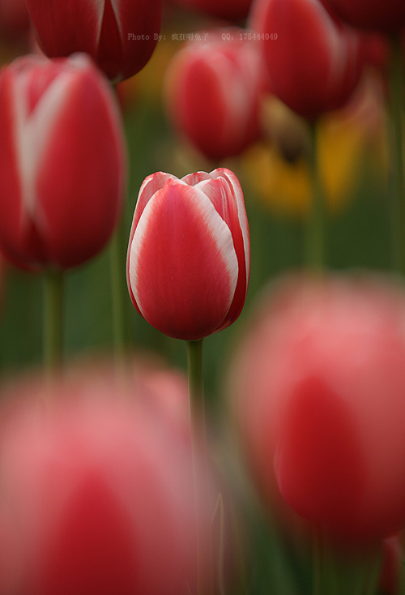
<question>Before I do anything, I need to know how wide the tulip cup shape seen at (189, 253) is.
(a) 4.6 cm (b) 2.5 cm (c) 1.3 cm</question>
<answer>a</answer>
